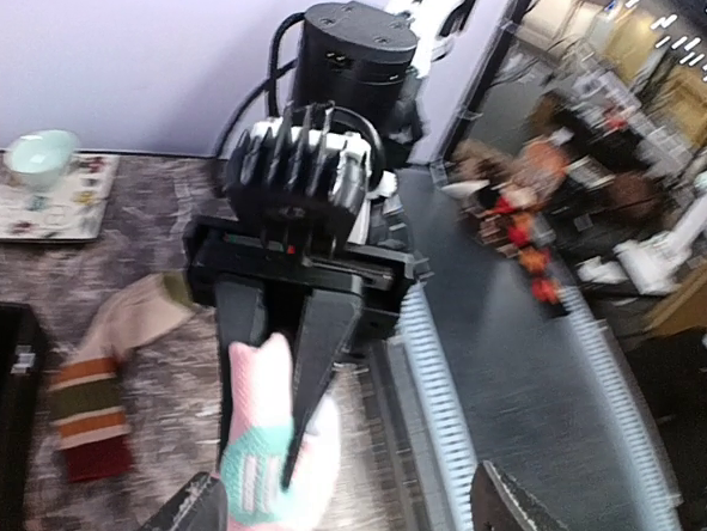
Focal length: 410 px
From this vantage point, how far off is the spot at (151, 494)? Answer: 0.319 meters
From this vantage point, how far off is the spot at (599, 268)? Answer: 0.856 meters
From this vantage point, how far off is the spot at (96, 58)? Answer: 0.558 meters
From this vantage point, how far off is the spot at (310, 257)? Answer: 0.173 meters
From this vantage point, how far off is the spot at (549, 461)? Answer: 0.476 meters
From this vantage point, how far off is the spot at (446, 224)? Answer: 0.765 meters
